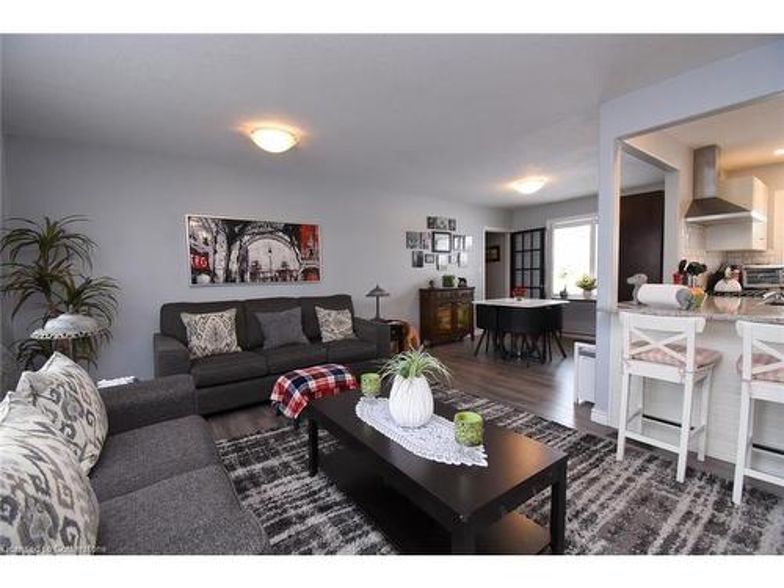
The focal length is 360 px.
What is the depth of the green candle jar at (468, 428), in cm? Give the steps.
Endpoints: (468, 410), (468, 446)
True size ≈ 14.5 cm
Size in the image = 446 - 410 = 36 px
Distance = focal length × true size / size in the image = 360 × 14.5 / 36 = 145.0 cm
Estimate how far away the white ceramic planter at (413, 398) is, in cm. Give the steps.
Endpoints: (410, 376), (410, 428)
True size ≈ 23.9 cm
Size in the image = 428 - 376 = 52 px
Distance = focal length × true size / size in the image = 360 × 23.9 / 52 = 165.5 cm
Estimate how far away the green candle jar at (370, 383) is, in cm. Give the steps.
Endpoints: (370, 372), (370, 397)
True size ≈ 14.3 cm
Size in the image = 397 - 372 = 25 px
Distance = focal length × true size / size in the image = 360 × 14.3 / 25 = 205.9 cm
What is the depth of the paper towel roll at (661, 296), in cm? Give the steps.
Endpoints: (636, 293), (691, 297)
True size ≈ 36.0 cm
Size in the image = √((691 - 636)² + (297 - 293)²) = 55 px
Distance = focal length × true size / size in the image = 360 × 36.0 / 55 = 235.6 cm
